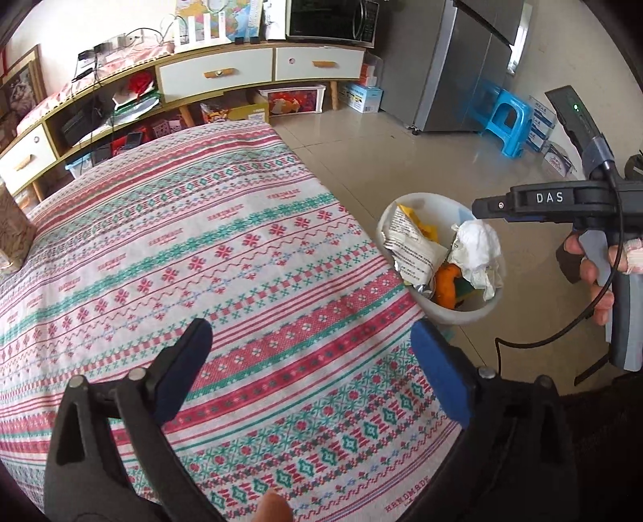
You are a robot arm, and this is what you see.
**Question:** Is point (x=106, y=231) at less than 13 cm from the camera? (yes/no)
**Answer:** No

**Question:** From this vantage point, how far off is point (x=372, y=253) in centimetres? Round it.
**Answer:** 24 cm

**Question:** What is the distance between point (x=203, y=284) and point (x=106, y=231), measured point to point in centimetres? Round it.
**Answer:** 16 cm

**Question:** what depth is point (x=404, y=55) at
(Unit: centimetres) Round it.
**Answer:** 90 cm

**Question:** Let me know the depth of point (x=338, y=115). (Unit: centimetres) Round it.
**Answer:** 117 cm

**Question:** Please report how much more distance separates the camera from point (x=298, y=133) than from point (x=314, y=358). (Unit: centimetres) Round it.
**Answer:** 83 cm

